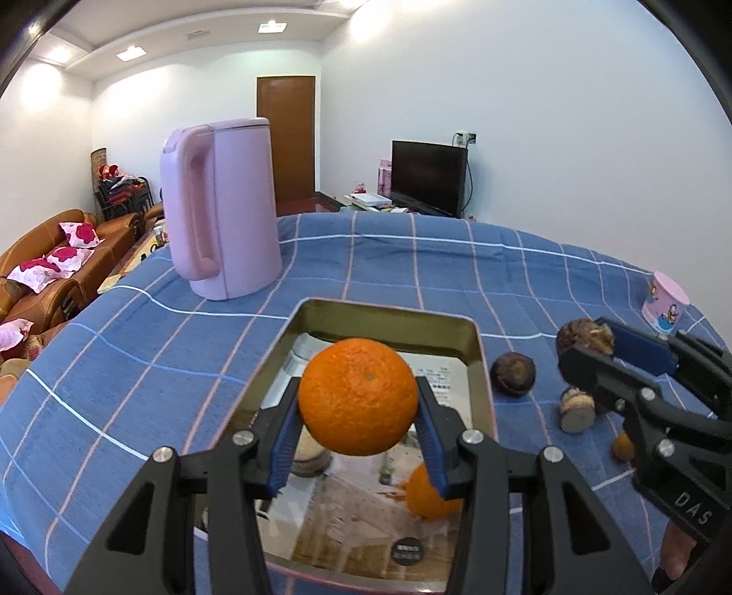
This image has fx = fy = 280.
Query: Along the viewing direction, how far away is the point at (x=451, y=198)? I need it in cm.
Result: It's about 153 cm away.
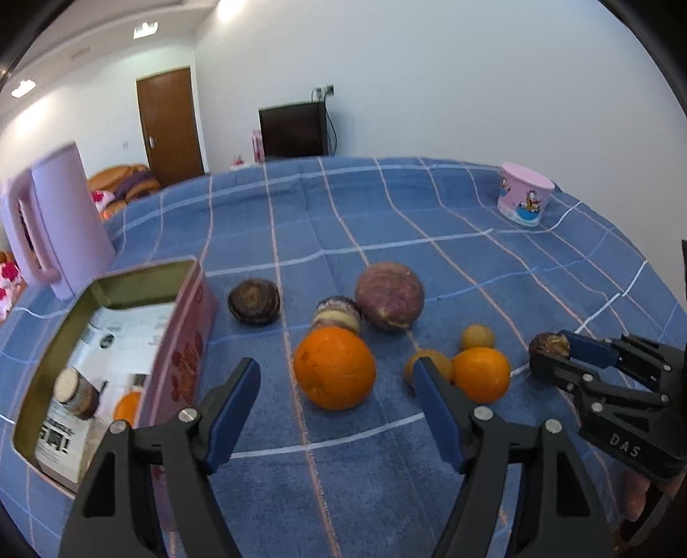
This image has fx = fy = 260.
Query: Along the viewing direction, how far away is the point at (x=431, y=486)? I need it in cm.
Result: It's about 10 cm away.
